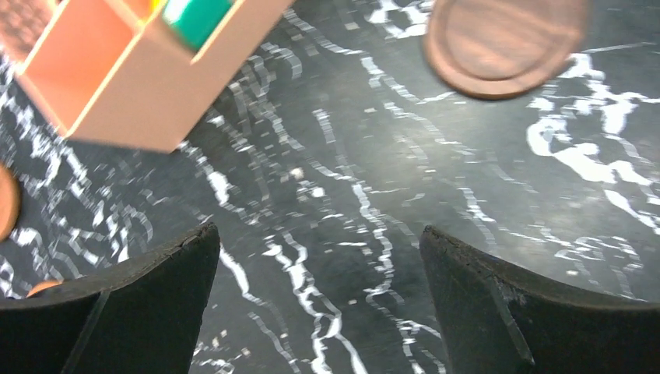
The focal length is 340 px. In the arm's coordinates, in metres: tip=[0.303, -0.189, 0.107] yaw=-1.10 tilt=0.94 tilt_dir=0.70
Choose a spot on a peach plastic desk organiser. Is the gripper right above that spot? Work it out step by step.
Peach plastic desk organiser: pixel (122, 89)
Where the gripper would land: (359, 219)
Error right in the image ~ -0.134 m
Error up in the image ~ 0.081 m
Image right, in the arm's axes = (cos(yaw), sin(yaw)) = (cos(-1.10), sin(-1.10)) = (0.454, -0.891)
Image up, in the arm's axes = (-sin(yaw), cos(yaw)) = (0.891, 0.454)
Move = error right * image right + error up * image up = -0.134 * (0.454, -0.891) + 0.081 * (0.891, 0.454) = (0.011, 0.156) m
Target = tip + move = (0.303, -0.189) + (0.011, 0.156) = (0.314, -0.033) m
Distance to move = sqrt(0.011**2 + 0.156**2) = 0.156 m
Lined up (within 0.02 m)? 0.156 >= 0.02, so no
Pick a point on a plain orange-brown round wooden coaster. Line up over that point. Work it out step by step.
Plain orange-brown round wooden coaster: pixel (500, 43)
Where the gripper would land: (359, 219)
Error right in the image ~ 0.090 m
Error up in the image ~ 0.110 m
Image right, in the arm's axes = (cos(yaw), sin(yaw)) = (cos(-1.10), sin(-1.10)) = (0.454, -0.891)
Image up, in the arm's axes = (-sin(yaw), cos(yaw)) = (0.891, 0.454)
Move = error right * image right + error up * image up = 0.090 * (0.454, -0.891) + 0.110 * (0.891, 0.454) = (0.139, -0.030) m
Target = tip + move = (0.303, -0.189) + (0.139, -0.030) = (0.442, -0.219) m
Distance to move = sqrt(0.139**2 + (-0.030)**2) = 0.142 m
Lined up before moving (within 0.02 m)? 0.142 >= 0.02, so no
